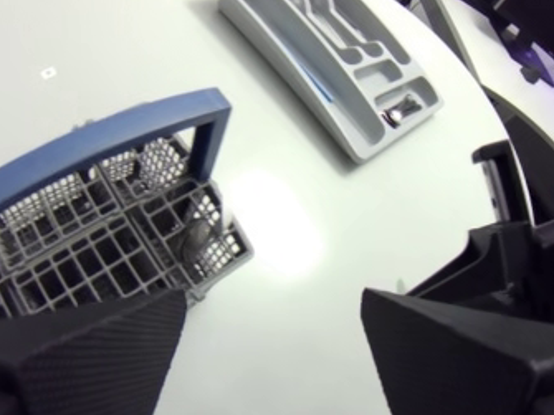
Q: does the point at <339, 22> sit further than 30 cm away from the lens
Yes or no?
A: yes
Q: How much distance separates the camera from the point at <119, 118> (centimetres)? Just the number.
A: 15.5
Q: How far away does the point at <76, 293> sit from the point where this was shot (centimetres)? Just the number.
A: 20.6
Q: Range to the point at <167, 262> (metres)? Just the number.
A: 0.236
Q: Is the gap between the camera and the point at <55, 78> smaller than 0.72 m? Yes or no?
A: yes
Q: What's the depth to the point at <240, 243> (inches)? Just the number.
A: 10.3
